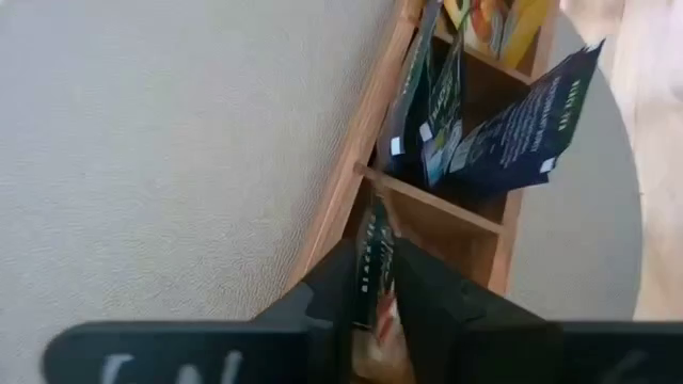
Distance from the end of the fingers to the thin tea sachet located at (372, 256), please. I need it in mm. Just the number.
3
